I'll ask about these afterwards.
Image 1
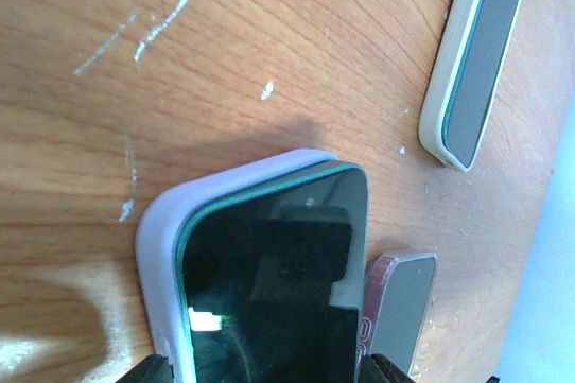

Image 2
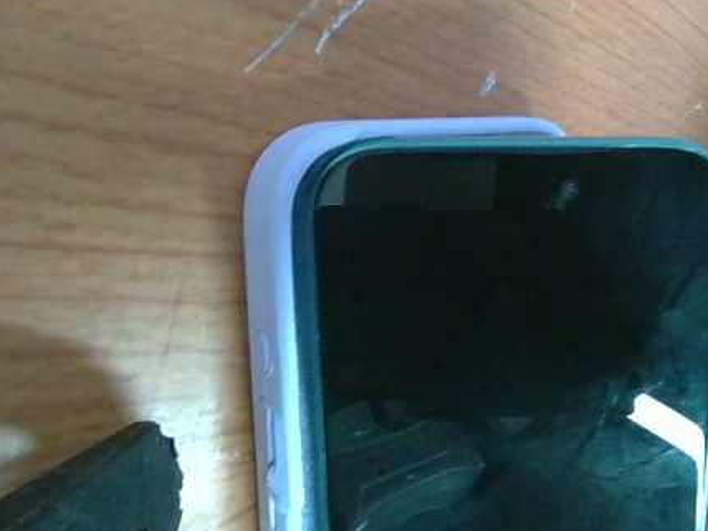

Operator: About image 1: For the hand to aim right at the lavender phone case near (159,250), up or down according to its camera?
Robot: up
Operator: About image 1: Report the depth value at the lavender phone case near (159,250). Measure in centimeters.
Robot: ~8.7 centimetres
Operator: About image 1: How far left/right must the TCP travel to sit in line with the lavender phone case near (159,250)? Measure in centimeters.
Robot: left by 2.2 centimetres
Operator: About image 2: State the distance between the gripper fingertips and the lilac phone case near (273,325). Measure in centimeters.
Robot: ~3.3 centimetres
